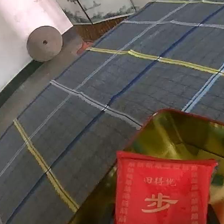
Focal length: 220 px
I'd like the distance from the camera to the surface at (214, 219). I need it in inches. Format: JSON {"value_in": 3.4}
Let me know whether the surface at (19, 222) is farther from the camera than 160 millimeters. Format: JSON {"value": true}
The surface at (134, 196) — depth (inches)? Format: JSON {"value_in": 4.2}
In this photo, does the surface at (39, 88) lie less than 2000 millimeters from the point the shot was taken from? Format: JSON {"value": false}
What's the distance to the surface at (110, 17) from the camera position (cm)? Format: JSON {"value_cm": 167.3}
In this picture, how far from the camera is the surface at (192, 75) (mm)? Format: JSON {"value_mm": 257}
